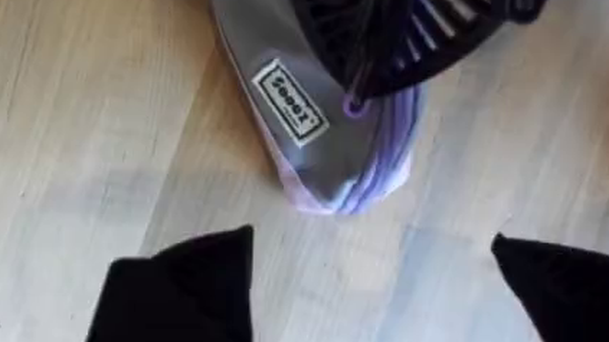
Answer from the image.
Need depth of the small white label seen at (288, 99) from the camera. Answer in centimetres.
24 centimetres
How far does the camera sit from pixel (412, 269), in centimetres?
31 centimetres
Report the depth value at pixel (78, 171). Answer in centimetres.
28 centimetres
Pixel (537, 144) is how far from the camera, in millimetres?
320 millimetres
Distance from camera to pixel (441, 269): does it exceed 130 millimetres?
yes
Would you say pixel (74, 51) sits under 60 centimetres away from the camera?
yes
